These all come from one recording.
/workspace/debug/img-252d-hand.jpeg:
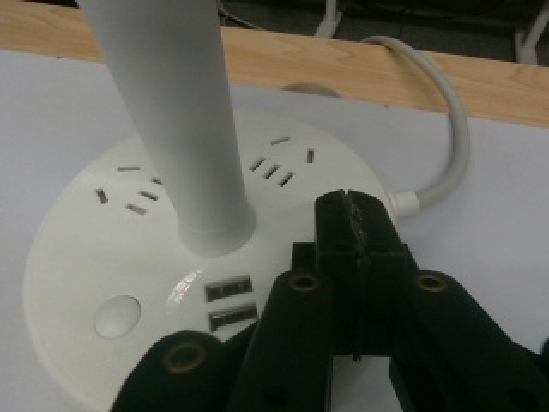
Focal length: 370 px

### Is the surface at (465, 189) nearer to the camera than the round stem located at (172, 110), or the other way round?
the round stem located at (172, 110)

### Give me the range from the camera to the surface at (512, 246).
about 0.144m

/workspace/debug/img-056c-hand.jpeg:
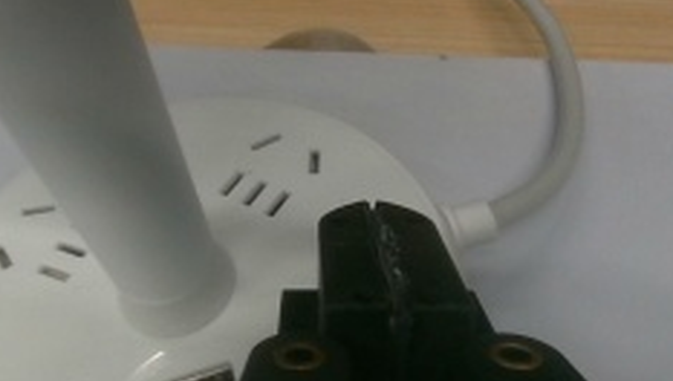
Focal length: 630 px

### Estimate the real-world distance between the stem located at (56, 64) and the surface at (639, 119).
about 0.169m

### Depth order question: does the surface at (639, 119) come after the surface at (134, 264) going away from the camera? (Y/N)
Y

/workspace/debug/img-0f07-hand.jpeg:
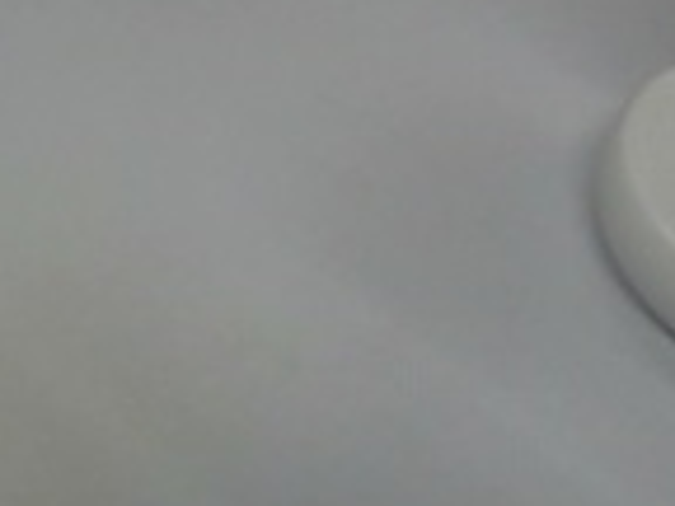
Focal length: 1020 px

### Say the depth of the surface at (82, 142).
about 0.311m

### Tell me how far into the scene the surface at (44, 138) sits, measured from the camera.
about 0.310m

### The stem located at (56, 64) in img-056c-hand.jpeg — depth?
about 0.074m

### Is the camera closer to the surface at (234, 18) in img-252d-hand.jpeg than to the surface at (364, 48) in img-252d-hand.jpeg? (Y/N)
N

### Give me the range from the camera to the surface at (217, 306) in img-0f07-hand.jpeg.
about 0.278m

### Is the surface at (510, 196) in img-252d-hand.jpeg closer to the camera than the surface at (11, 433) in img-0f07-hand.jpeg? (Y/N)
Y

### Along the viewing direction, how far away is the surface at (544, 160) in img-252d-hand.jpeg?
about 0.170m

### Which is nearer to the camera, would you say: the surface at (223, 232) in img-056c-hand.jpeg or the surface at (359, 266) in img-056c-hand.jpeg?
the surface at (359, 266) in img-056c-hand.jpeg

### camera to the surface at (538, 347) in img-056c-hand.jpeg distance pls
about 0.074m

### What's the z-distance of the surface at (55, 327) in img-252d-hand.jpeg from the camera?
about 0.105m

